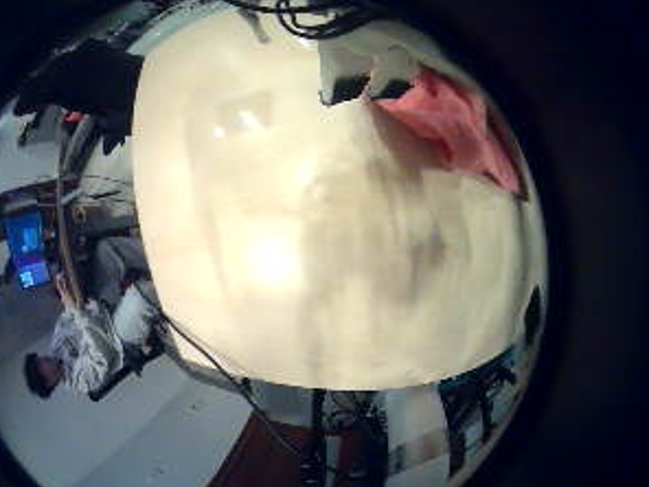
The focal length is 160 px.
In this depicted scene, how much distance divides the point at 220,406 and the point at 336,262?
1.83 m

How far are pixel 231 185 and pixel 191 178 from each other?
0.06 m

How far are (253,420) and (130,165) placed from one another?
265.7cm

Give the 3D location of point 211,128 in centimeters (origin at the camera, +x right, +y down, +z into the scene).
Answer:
(-11.0, -14.2, 14.0)

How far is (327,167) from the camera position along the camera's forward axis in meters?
0.15

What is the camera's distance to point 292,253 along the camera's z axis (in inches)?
6.25

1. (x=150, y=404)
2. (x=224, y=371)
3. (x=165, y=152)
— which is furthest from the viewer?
(x=150, y=404)

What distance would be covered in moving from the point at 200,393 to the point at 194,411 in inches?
9.42

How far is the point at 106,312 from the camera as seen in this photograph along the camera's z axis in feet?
0.88

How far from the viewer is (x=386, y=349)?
0.17m

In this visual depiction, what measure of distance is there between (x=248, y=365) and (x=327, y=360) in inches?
4.59

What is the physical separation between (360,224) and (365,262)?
0.111 feet

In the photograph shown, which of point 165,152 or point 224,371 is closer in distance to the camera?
point 165,152

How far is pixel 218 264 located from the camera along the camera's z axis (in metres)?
0.16

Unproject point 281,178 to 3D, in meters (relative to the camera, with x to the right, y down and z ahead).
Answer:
(-0.036, -0.062, 0.150)

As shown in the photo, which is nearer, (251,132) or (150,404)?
(251,132)

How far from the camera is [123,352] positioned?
0.900ft

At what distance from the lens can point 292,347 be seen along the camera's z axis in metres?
0.17

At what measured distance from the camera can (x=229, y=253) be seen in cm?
15.8

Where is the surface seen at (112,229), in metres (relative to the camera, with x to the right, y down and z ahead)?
(-1.062, -0.157, 0.382)

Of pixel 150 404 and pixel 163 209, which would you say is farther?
pixel 150 404

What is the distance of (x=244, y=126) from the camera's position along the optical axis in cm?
14.2

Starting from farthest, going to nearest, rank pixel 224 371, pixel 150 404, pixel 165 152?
pixel 150 404 > pixel 224 371 > pixel 165 152
